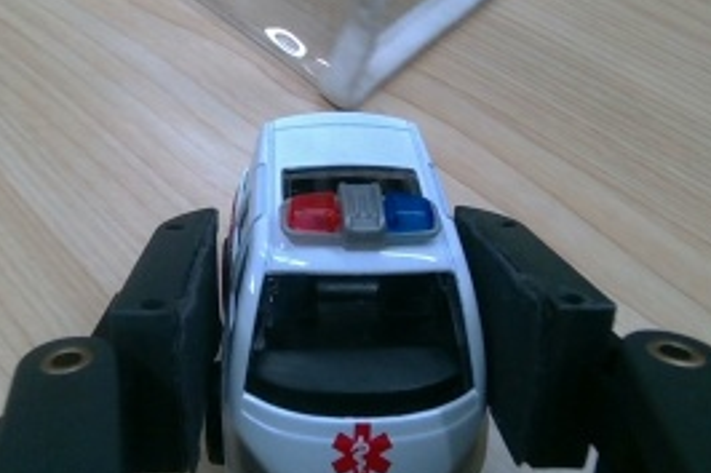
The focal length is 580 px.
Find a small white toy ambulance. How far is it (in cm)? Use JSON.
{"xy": [354, 356], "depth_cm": 7.3}
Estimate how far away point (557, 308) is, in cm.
6.5
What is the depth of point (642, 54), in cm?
17.3
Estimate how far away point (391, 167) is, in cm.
8.5
